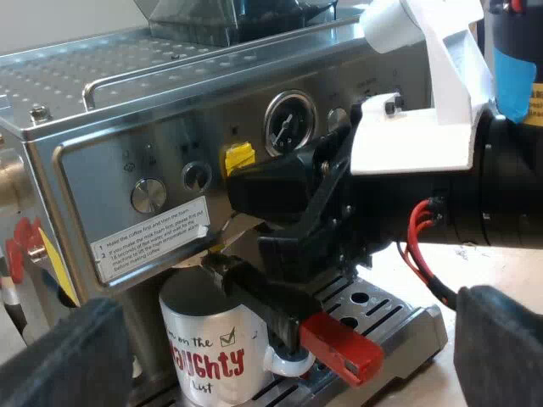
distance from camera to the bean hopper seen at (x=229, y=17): 36 cm
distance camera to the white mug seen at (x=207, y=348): 40 cm
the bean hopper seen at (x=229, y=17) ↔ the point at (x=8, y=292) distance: 41 cm
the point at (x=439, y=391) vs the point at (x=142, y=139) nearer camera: The point at (x=142, y=139)
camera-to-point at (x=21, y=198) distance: 29 cm
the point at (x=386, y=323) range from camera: 49 cm
